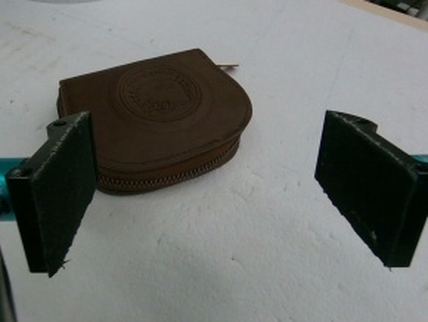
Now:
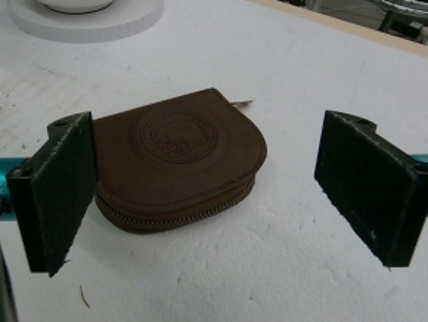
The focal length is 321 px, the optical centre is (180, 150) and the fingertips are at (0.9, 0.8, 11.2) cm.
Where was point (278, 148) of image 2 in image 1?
[263, 112]
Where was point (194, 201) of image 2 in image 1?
[175, 160]
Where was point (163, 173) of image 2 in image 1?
[143, 132]
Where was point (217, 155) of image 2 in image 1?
[201, 115]
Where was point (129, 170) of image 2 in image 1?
[107, 128]
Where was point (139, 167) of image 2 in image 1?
[118, 125]
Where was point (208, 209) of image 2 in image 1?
[190, 169]
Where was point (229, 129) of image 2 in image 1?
[214, 89]
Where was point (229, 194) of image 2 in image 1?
[212, 154]
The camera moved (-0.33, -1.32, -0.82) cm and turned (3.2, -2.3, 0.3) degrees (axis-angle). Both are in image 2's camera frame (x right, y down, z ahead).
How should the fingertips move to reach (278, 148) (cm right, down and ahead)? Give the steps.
In image 1: (263, 112)
Lens distortion: small
Without the rotation = (263, 112) rotated by (-3.2, 2.3, -0.3) degrees = (276, 129)
Disparity in y = 129 − 148 = -19 px
Pixels from centre = 129 − 150 = -21 px
Depth = (focal length × move down − pixels from centre × move ahead) / disparity = (321 × (-1.32) − (-21) × (-0.82)) / (-19) = (-423.72 − 17.22) / (-19) = -440.94 / (-19) = 23.2 cm
Right of the camera = (x − centre x) × depth / focal length = (278 − 180) × 23.2 / 321 = 7.1 cm
Down from the camera = (y − centre y) × depth / focal length = (148 − 150) × 23.2 / 321 = -0.1 cm
From the fingertips = (right, down, depth) − fingertips = (7.1, -0.1, 23.2) − (0.9, 0.8, 11.2) = (6.2, -0.9, 12.0) cm
Would closing now pinch that exact spot? no
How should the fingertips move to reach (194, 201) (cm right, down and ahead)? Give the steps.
In image 1: (175, 160)
Lens distortion: small
Without the rotation = (175, 160) rotated by (-3.2, 2.3, -0.3) degrees = (188, 178)
Disparity in y = 178 − 201 = -23 px
Pixels from centre = 178 − 150 = 28 px
Depth = (focal length × move down − pixels from centre × move ahead) / disparity = (321 × (-1.32) − 28 × (-0.82)) / (-23) = (-423.72 − (-22.96)) / (-23) = -400.76 / (-23) = 17.4 cm
Right of the camera = (x − centre x) × depth / focal length = (194 − 180) × 17.4 / 321 = 0.8 cm
Down from the camera = (y − centre y) × depth / focal length = (201 − 150) × 17.4 / 321 = 2.8 cm
From the fingertips = (right, down, depth) − fingertips = (0.8, 2.8, 17.4) − (0.9, 0.8, 11.2) = (-0.1, 2.0, 6.2) cm
Would closing now pinch that exact spot? no
